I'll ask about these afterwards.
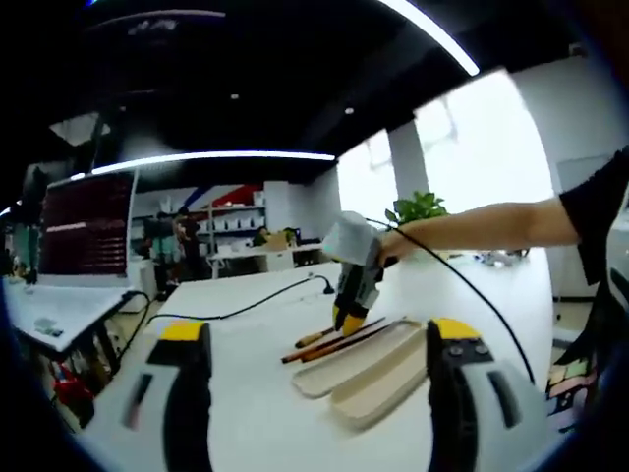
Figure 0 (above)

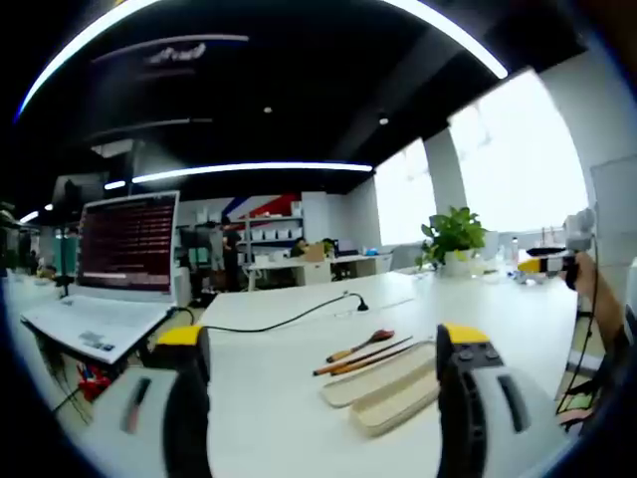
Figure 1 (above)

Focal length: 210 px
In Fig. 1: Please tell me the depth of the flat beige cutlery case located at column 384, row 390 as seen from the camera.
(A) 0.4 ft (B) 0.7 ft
B
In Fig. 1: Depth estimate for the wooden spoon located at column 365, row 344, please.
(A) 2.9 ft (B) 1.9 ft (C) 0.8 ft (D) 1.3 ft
D
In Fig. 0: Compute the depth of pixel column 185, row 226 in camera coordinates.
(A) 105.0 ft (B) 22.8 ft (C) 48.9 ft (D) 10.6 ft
D
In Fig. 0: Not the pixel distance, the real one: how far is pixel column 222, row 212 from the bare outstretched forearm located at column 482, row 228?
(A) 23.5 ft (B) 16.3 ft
B
